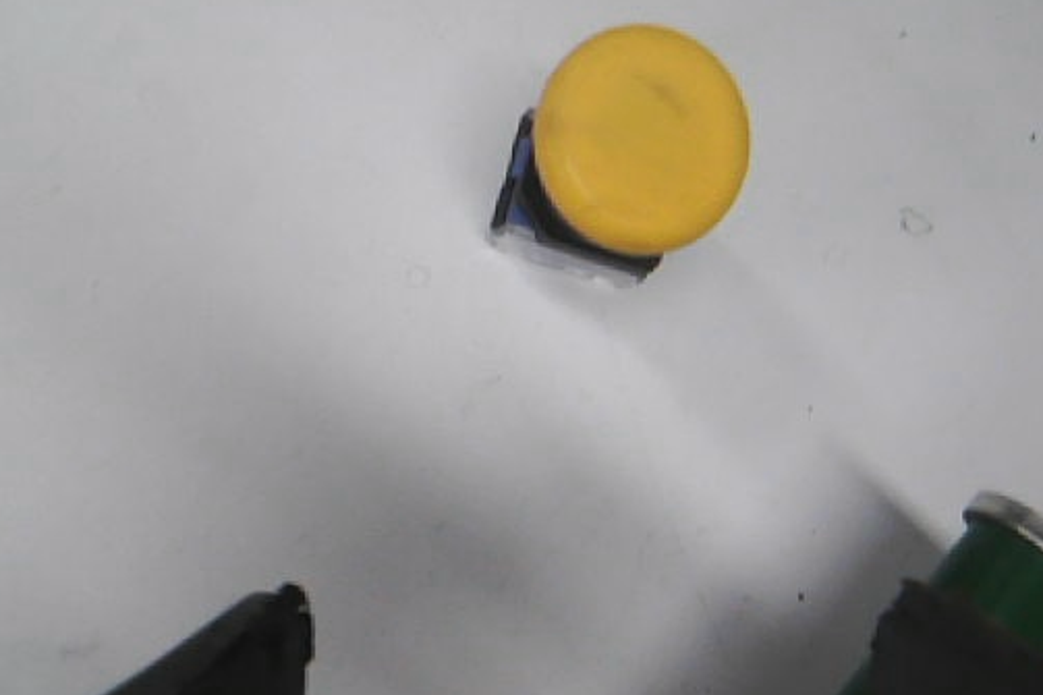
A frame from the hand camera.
Query: Estimate the yellow button's real width, not how big it looks in the image.
A: 8 mm
B: 37 mm
C: 4 mm
D: 17 mm
Result: B
Query: Camera-to-yellow button range?
A: 777 mm
B: 175 mm
C: 1637 mm
D: 369 mm
Result: B
